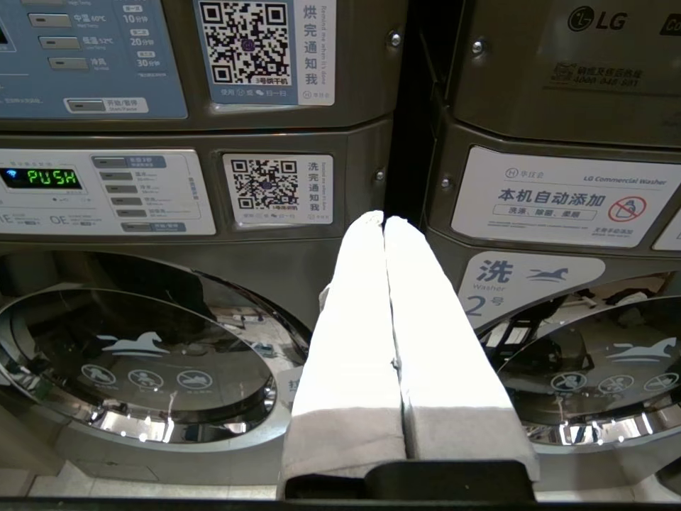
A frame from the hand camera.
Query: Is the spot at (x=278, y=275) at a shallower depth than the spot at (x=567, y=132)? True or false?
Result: False
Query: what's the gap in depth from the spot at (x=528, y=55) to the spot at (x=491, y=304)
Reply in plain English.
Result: Seen from the camera, the spot at (x=491, y=304) lies further off than the spot at (x=528, y=55) by about 22.4 cm.
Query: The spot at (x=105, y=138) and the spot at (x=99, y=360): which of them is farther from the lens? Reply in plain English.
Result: Checking the spot at (x=105, y=138) against the spot at (x=99, y=360), the farther from the camera turns out to be the spot at (x=99, y=360).
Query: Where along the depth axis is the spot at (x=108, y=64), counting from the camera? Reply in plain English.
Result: In this image, the depth of the spot at (x=108, y=64) is roughly 34.2 cm.
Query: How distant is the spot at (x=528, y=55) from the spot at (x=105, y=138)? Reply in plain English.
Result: The 3D distance between the spot at (x=105, y=138) and the spot at (x=528, y=55) comes to 34.4 cm.
